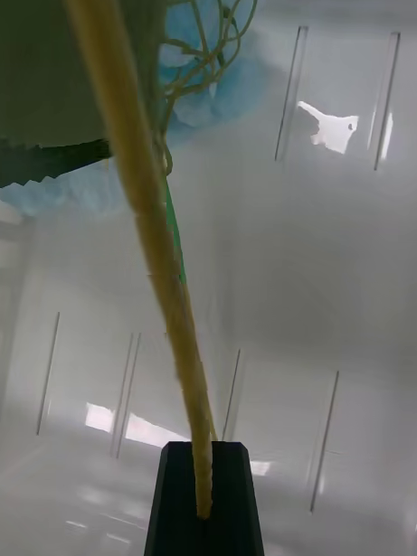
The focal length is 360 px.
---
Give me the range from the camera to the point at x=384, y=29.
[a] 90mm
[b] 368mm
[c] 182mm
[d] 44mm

c

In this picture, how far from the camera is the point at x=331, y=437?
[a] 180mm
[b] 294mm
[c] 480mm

a

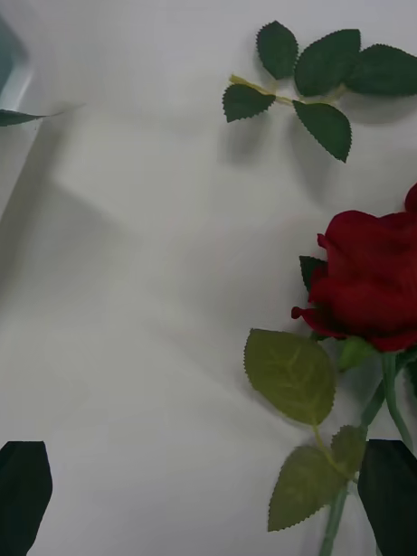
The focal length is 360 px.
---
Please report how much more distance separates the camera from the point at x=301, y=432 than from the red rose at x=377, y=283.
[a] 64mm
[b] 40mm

a

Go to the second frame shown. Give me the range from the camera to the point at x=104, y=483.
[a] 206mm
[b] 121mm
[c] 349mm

a

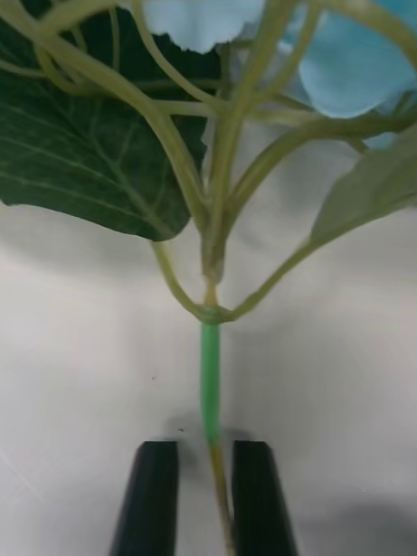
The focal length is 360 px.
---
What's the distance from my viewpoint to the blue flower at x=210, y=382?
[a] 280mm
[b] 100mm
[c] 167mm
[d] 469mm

b

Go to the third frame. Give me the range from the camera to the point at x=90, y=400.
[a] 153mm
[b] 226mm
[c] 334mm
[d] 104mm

d

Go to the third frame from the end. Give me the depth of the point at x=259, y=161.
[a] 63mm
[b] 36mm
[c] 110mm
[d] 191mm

d

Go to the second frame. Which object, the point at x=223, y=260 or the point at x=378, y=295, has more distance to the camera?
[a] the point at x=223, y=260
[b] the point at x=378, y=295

a

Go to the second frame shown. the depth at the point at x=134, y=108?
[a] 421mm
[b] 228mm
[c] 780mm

b

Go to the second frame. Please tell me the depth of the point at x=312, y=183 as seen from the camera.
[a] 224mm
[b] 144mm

a

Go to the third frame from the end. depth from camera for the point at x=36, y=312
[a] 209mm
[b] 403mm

a

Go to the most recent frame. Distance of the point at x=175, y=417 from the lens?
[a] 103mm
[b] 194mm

a

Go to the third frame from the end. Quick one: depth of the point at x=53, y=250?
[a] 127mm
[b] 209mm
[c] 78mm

b

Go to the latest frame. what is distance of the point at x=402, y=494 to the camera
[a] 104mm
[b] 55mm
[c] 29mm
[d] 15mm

a

